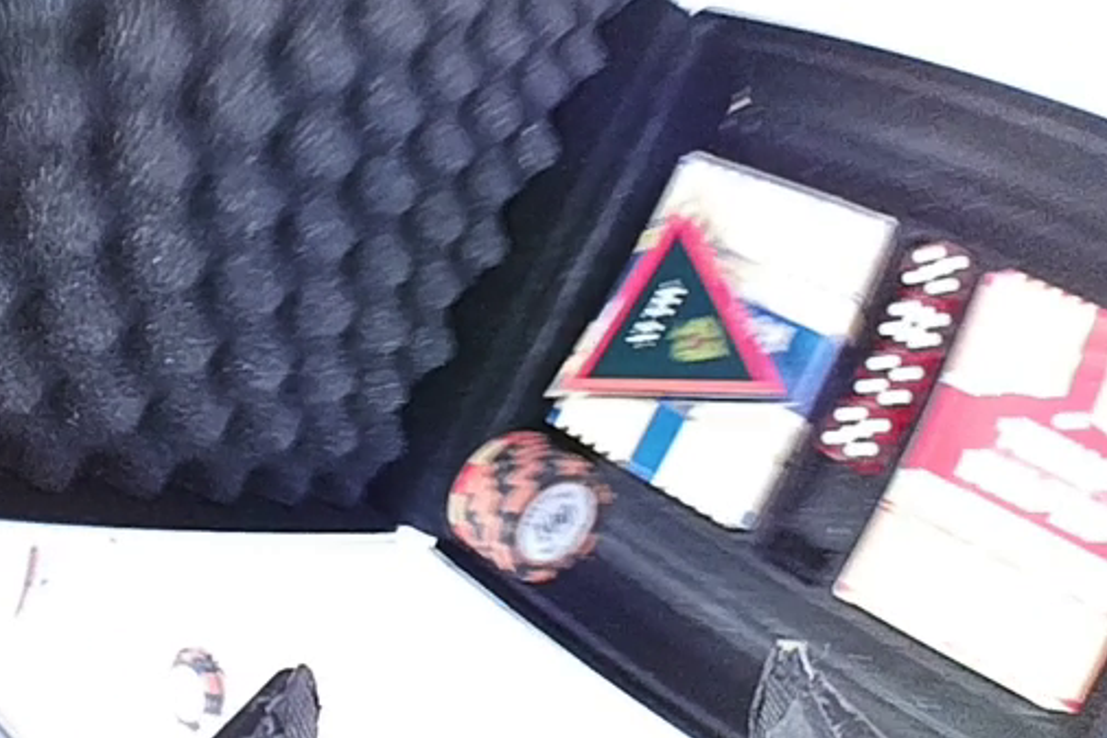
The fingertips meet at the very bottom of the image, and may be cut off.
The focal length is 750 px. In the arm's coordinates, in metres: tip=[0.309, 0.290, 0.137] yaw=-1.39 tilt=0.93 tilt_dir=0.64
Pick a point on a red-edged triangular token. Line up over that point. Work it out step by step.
Red-edged triangular token: pixel (679, 338)
Where the gripper would land: (764, 633)
Error right in the image: about -0.007 m
Error up in the image: about 0.081 m
Image right, in the arm's axes = (cos(yaw), sin(yaw)) = (cos(-1.39), sin(-1.39)) = (0.180, -0.984)
Image up, in the arm's axes = (-sin(yaw), cos(yaw)) = (0.984, 0.180)
Move = error right * image right + error up * image up = -0.007 * (0.180, -0.984) + 0.081 * (0.984, 0.180) = (0.078, 0.021) m
New position = tip + move = (0.309, 0.290) + (0.078, 0.021) = (0.387, 0.311) m
Distance to move = sqrt(0.078^2 + 0.021^2) = 0.081 m
Lined up to begin with (within 0.02 m)? 0.081 >= 0.02, so no
